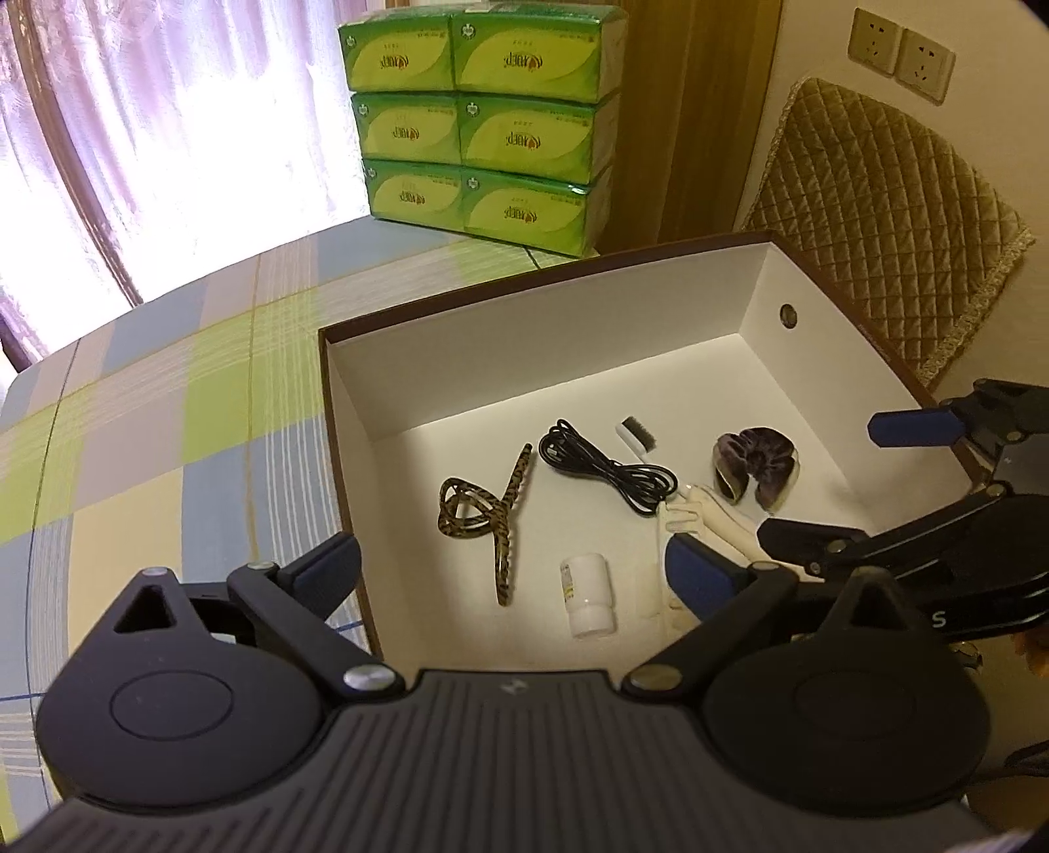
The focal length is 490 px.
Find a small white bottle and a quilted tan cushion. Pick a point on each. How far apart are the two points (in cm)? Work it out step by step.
Small white bottle: pixel (584, 575), depth ~ 27.4 cm
Quilted tan cushion: pixel (876, 197), depth ~ 48.7 cm
Offset across the image ~ 60.5 cm
Depth offset = 48.7 - 27.4 = 21.3 cm
Total distance = sqrt(offset across the image**2 + depth offset**2) = sqrt(60.5**2 + 21.3**2) = 64.1 cm
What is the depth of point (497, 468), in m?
0.342
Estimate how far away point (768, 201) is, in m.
0.661
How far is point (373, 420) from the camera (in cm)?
33.9
